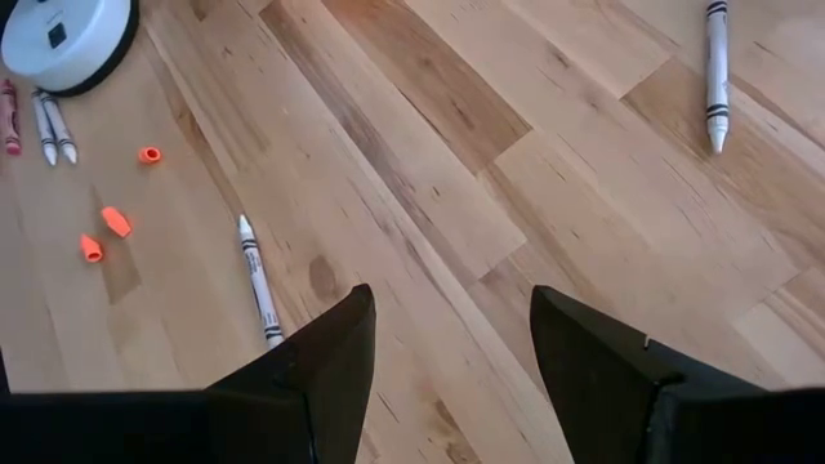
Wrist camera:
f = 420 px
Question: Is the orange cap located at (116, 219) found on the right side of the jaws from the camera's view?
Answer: no

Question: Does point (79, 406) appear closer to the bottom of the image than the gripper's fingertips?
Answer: yes

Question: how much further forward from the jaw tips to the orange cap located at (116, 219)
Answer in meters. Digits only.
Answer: 0.199

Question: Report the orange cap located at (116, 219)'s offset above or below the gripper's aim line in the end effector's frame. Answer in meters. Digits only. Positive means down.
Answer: 0.046

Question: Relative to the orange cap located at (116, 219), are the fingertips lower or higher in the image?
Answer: lower

